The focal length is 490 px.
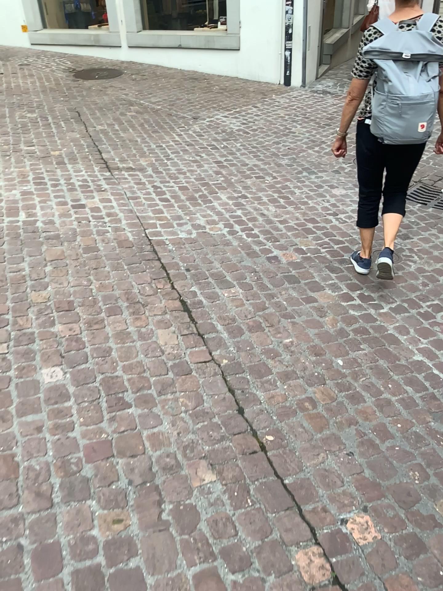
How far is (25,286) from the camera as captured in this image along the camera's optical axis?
2525 millimetres

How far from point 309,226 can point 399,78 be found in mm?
1350

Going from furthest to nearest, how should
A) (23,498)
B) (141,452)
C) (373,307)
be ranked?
1. (373,307)
2. (141,452)
3. (23,498)

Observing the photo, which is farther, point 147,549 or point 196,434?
point 196,434

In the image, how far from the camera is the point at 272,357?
2236 mm

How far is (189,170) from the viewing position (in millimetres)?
4164

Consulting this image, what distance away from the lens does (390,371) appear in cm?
220

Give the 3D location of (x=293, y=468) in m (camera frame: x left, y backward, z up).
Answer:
(-0.26, -1.73, -0.63)

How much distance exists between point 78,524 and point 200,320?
114 centimetres

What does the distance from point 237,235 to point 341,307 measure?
929 millimetres

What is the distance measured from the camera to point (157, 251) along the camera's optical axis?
2.96 metres

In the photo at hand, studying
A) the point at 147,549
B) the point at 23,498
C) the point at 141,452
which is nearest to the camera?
the point at 147,549

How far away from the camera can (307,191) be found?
3.94 metres

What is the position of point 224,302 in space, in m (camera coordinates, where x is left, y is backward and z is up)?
(-0.02, -2.58, -0.07)

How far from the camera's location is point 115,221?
323 centimetres

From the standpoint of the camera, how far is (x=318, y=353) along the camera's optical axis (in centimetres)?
229

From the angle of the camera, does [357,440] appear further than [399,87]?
No

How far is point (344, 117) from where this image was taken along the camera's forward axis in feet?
8.22

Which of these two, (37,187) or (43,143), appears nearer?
(37,187)

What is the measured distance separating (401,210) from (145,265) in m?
1.50

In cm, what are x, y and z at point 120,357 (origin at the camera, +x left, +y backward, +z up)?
(44, -213, -30)

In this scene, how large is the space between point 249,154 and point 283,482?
349 centimetres

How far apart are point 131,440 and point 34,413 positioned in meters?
0.39
